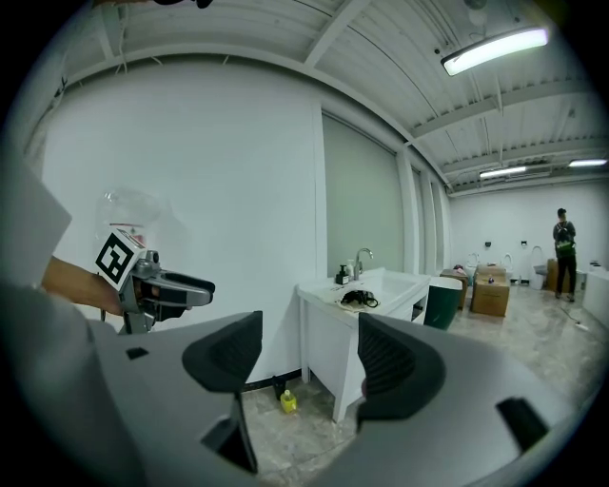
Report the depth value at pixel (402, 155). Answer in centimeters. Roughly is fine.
192
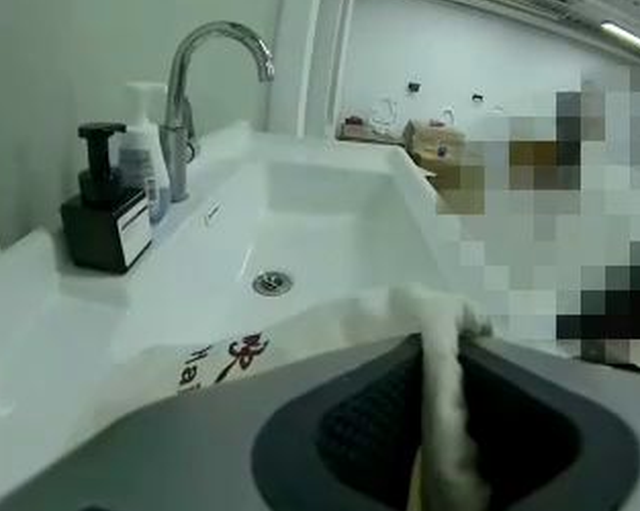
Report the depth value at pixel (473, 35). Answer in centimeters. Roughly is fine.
340
